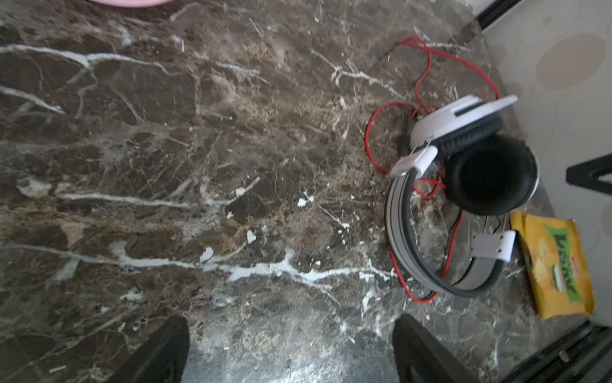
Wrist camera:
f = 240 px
Checking: how far is the point at column 429, row 222 from my camera right now? Answer: approx. 33.9 centimeters
Depth ordering question: the point at column 255, row 277 in front of the point at column 472, row 40 relative to the camera? (Y/N) Answer: Y
How far is the point at column 99, row 222 from me, looking through this camera? Answer: approx. 16.1 centimeters
Camera distance of the point at column 145, row 228? Answer: approx. 17.4 centimeters
the depth at the point at column 19, row 216? Answer: approx. 14.1 centimeters
